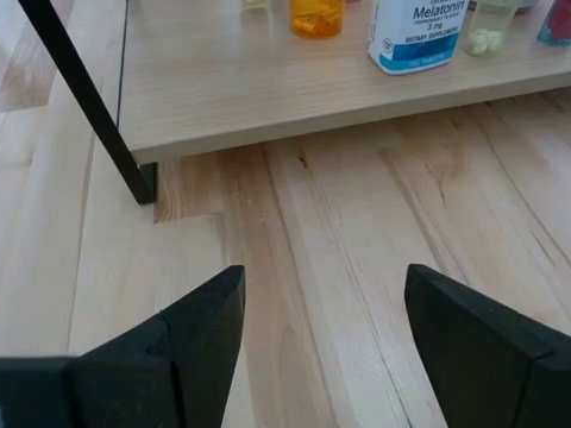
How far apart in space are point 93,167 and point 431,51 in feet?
0.774

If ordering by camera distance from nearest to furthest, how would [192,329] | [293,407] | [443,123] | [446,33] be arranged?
[192,329] < [293,407] < [446,33] < [443,123]

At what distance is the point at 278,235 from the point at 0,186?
198mm

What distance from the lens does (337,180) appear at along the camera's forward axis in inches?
10.13

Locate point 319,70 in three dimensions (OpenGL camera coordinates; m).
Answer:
(0.022, 0.094, -0.255)

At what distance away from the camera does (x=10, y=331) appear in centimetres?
20.6

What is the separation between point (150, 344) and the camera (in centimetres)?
6.4

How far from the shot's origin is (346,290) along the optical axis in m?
0.209

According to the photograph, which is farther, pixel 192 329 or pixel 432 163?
pixel 432 163

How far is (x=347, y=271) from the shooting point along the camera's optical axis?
0.216m

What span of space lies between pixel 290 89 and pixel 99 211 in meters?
0.144

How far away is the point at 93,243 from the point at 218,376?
0.185m

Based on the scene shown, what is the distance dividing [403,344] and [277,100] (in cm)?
15.5

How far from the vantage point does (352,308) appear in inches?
7.99

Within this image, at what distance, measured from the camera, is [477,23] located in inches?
9.71

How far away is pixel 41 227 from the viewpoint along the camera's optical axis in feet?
0.810

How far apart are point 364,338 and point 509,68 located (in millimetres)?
195

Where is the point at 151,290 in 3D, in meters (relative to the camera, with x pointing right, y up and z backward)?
(-0.073, -0.042, -0.216)

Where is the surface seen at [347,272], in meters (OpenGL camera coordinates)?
(0.035, -0.033, -0.215)

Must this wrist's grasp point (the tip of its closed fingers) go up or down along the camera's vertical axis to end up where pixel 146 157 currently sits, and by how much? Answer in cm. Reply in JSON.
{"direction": "up", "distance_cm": 5.1}

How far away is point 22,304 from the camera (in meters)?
0.214

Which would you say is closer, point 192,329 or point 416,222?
point 192,329

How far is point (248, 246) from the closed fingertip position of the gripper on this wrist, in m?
0.126

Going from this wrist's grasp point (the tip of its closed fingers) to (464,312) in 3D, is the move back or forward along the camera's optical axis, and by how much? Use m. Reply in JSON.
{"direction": "back", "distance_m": 0.034}

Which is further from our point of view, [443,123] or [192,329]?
[443,123]

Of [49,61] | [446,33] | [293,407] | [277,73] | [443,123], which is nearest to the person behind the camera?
[293,407]

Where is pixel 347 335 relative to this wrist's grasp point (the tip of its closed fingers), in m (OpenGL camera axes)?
(0.018, -0.042, -0.085)
